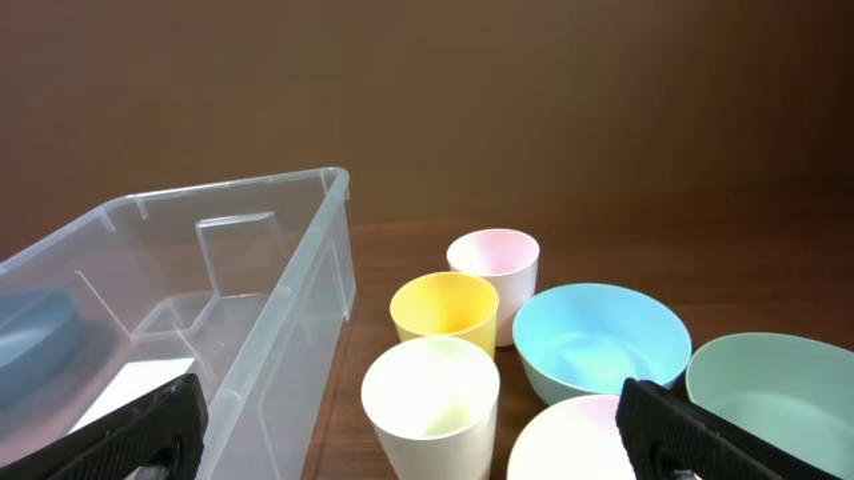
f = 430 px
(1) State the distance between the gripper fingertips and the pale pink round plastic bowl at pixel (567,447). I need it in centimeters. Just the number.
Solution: 20.6
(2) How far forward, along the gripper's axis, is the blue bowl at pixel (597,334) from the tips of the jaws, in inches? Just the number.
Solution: 8.9
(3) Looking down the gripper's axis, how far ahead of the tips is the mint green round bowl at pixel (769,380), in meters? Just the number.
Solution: 0.153
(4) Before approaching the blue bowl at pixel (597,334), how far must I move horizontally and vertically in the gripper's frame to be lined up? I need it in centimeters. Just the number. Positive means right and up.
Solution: (14.5, -15.3)
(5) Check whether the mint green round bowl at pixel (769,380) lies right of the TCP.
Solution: yes
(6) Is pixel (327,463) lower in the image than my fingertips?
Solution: yes
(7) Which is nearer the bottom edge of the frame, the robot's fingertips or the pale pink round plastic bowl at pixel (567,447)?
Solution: the pale pink round plastic bowl at pixel (567,447)
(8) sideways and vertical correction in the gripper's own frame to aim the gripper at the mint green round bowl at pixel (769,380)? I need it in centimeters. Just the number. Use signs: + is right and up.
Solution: (23.2, -13.6)
